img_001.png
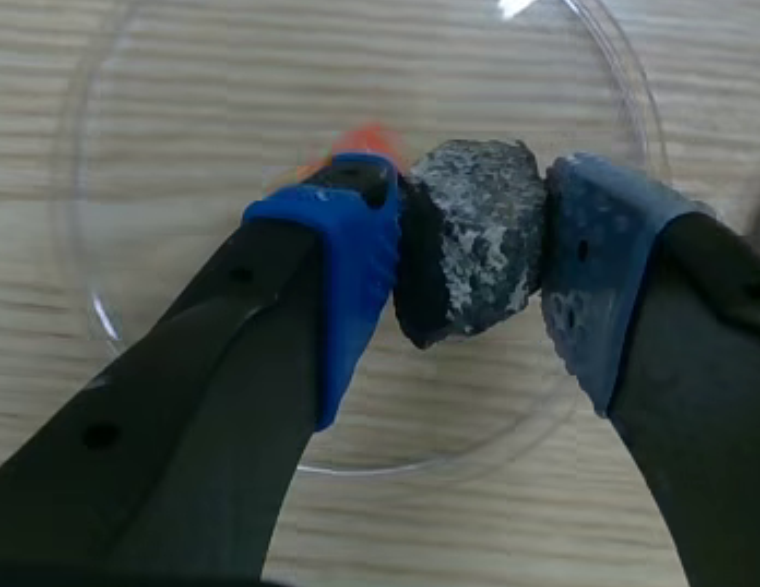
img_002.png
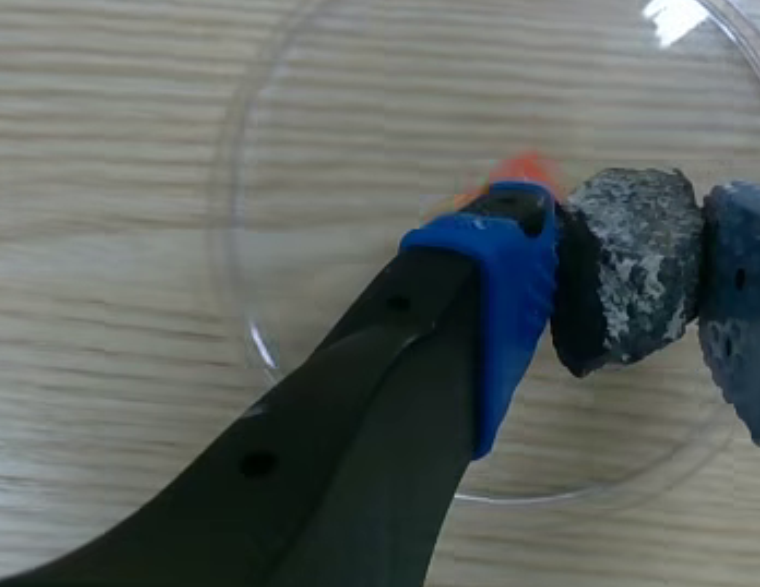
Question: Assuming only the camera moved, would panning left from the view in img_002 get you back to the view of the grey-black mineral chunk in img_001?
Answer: no

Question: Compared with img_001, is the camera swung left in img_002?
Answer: yes

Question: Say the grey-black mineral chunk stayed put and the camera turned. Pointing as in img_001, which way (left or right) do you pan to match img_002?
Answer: left

